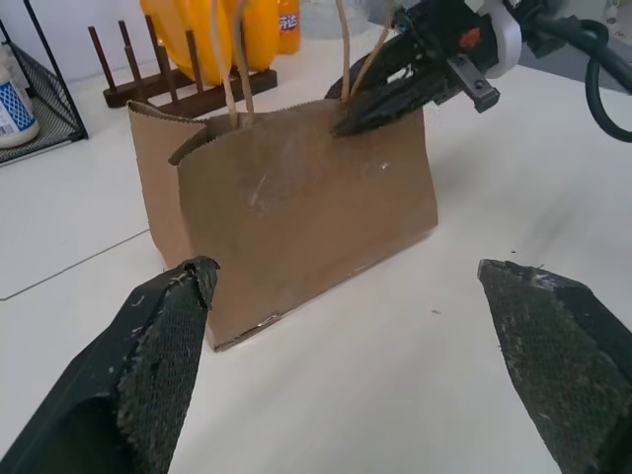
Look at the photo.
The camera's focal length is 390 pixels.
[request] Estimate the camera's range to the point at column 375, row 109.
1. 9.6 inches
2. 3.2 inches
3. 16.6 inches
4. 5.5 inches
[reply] 1. 9.6 inches
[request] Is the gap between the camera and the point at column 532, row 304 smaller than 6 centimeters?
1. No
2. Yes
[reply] 1. No
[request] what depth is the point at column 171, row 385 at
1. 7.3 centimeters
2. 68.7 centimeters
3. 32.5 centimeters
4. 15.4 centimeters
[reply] 1. 7.3 centimeters
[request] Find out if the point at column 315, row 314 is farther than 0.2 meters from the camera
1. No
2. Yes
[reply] 2. Yes
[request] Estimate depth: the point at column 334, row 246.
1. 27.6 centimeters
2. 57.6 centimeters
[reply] 1. 27.6 centimeters
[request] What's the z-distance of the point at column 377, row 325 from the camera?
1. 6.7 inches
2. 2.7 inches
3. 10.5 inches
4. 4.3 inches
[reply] 3. 10.5 inches
